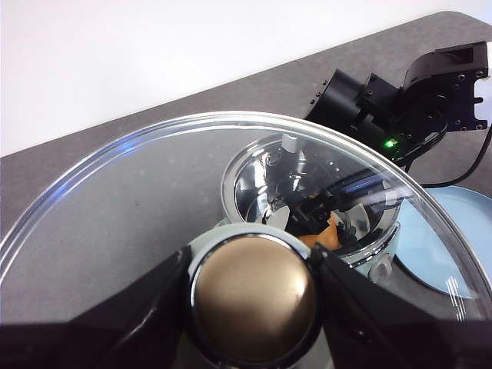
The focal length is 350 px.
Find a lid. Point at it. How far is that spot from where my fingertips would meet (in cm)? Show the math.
Where the fingertips would meet: at (251, 255), depth ≈ 13.3 cm
Lid: at (58, 268), depth ≈ 17.6 cm
Forward = object depth - fingertip depth = 17.6 - 13.3 = 4.3 cm
Right of the fingertips ≈ -9.7 cm
Down from the fingertips ≈ 1.5 cm
Total distance = √(forward² + right² + down²) = √(4.3² + (-9.7)² + 1.5²) = 10.7 cm
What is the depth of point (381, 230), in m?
0.42
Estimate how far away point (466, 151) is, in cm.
67.2
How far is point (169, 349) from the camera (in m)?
0.10
